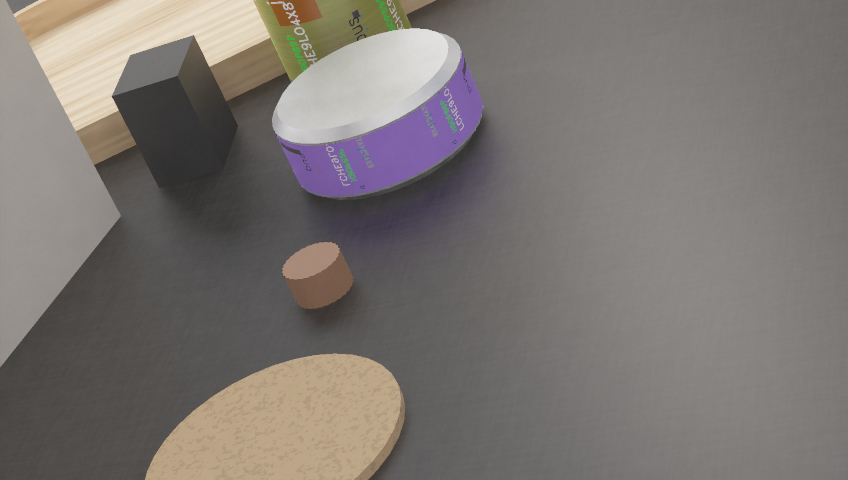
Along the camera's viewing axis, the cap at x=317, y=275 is 77.1cm out.
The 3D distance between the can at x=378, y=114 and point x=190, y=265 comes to 10.4cm.
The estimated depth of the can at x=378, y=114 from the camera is 81.6cm.
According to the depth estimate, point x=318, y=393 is 72.0cm from the camera.
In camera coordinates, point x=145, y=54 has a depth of 92.2cm.
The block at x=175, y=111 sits 89.7cm from the camera.
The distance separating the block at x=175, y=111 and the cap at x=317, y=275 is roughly 16.0cm.
